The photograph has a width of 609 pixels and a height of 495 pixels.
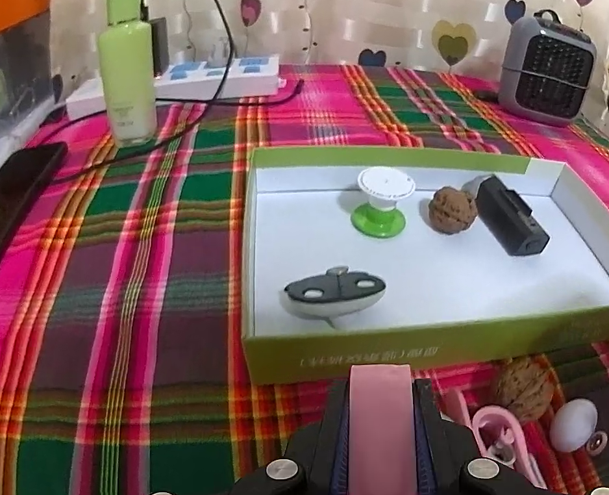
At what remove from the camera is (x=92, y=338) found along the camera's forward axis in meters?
0.185

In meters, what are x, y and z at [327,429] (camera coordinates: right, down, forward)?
(0.005, 0.044, 0.090)

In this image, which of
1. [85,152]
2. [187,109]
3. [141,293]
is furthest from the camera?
[187,109]

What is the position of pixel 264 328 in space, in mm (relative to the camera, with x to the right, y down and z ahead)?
(-19, 38, 186)

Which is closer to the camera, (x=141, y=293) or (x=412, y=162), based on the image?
(x=141, y=293)

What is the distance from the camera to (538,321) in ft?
0.499

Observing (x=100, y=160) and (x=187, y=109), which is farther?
(x=187, y=109)

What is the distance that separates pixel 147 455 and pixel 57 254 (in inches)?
6.10

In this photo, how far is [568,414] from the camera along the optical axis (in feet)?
0.431

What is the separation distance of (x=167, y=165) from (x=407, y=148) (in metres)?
0.183

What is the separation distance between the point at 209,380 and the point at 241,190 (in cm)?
14.4

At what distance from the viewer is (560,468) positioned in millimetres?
129

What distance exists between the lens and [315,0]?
47.5cm

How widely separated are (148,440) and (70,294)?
10.7 centimetres

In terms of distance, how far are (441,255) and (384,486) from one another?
164 mm

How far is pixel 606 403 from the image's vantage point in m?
0.150

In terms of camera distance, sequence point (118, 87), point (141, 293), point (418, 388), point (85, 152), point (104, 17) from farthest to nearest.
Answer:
point (104, 17)
point (85, 152)
point (118, 87)
point (141, 293)
point (418, 388)

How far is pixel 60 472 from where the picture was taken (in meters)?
0.132

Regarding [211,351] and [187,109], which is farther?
[187,109]

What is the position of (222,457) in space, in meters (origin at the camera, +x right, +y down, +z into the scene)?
(-0.036, 0.082, 0.143)

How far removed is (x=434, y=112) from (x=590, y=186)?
18.3cm

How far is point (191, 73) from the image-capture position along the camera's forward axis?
409 mm

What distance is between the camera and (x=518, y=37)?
36.9 centimetres
